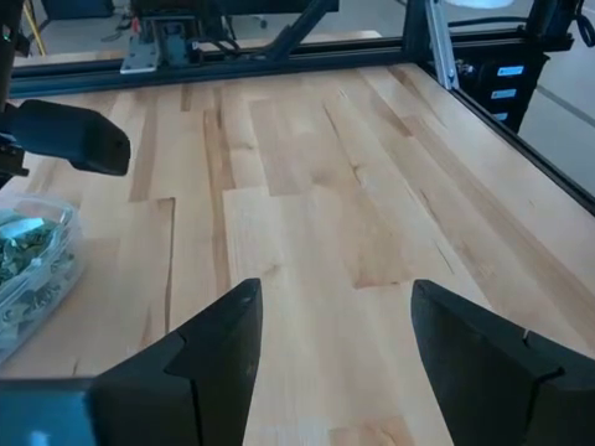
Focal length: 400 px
**Is the spot at pixel x=236, y=364 out past 100 millimetres from the camera? Answer yes or no.**
No

**distance camera the bin at x=11, y=288
[mm]**
239 millimetres

**For the spot at pixel x=446, y=68 and the spot at pixel x=418, y=124, whose distance to the camera is larger?**
The spot at pixel x=446, y=68

**What's the depth of the spot at pixel x=345, y=379 in this frame? [mm]**
237 millimetres

